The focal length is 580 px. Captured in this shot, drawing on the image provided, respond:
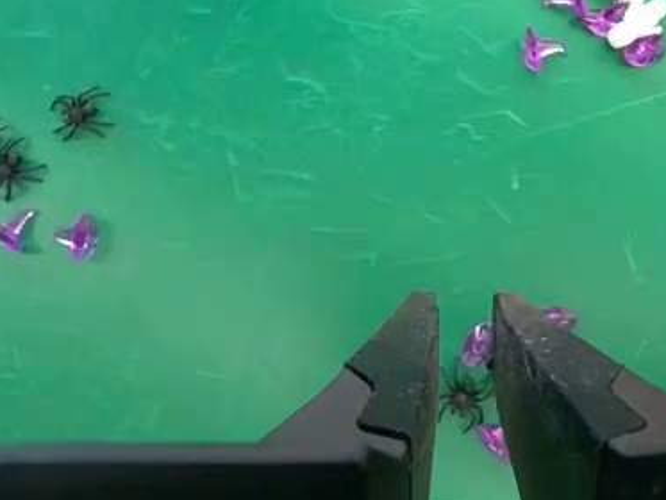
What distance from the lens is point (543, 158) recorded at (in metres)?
0.28

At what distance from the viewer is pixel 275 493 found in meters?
0.04

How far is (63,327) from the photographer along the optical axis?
31.5 cm

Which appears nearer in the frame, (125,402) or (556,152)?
(556,152)

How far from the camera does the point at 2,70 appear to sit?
1.101 ft

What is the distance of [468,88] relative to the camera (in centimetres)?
29.4

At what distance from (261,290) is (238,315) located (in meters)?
0.02

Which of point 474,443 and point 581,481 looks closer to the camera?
point 581,481

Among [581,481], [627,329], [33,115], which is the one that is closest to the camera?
[581,481]

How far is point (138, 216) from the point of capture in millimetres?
315

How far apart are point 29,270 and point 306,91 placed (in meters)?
0.17

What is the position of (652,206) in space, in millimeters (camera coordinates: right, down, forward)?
(162, -22, 273)

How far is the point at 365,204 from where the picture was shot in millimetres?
297

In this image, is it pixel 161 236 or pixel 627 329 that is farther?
pixel 161 236

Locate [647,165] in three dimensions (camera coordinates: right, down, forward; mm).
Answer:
(160, -43, 276)

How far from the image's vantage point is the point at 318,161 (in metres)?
0.30

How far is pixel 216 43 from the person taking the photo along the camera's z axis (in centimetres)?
31.8

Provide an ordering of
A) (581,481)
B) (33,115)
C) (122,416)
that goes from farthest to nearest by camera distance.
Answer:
(33,115) → (122,416) → (581,481)

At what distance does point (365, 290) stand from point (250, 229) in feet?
0.22

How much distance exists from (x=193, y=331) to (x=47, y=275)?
82mm

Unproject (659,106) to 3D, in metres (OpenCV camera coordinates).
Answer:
(0.169, -0.075, 0.277)

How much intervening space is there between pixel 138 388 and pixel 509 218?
203 millimetres
